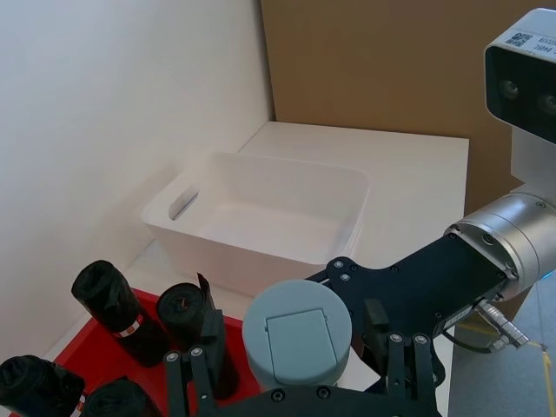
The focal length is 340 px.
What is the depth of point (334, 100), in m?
0.846
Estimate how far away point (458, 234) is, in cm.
22.6
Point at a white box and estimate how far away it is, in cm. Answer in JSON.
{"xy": [259, 221], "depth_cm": 62.0}
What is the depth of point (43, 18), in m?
0.399
